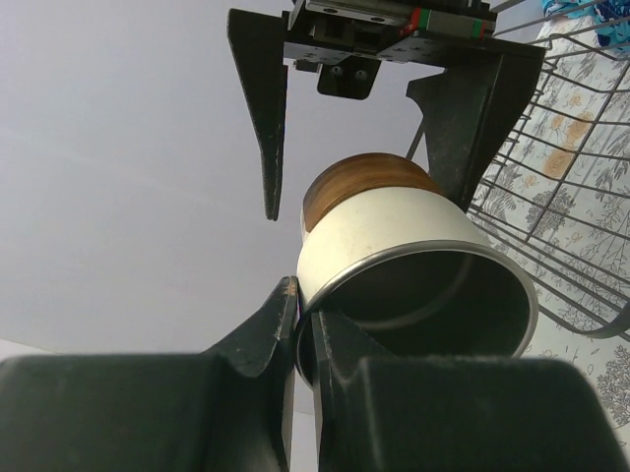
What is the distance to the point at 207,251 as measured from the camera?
66.6 cm

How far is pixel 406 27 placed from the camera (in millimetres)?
157

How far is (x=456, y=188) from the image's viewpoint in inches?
6.94

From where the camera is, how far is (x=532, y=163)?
1.537 feet

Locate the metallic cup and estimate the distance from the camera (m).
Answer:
(394,237), 0.110 m

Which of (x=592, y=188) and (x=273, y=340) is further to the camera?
(x=592, y=188)

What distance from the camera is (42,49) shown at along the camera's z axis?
1.801 feet

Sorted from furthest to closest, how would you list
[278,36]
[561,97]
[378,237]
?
[561,97] → [278,36] → [378,237]

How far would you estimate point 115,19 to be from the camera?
1.758 ft

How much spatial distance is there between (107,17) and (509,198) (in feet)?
1.97

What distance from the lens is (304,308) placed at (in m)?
0.12

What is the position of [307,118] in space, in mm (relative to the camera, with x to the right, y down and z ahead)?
(1, -186, 594)

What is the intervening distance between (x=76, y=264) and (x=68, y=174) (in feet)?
0.52

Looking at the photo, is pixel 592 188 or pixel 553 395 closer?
pixel 553 395

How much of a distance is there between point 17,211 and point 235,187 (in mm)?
365

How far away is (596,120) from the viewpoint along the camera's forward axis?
1.296 ft

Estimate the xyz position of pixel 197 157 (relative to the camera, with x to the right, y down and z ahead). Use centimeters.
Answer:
(-17.3, -12.9, 60.6)

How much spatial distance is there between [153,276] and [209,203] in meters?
0.17
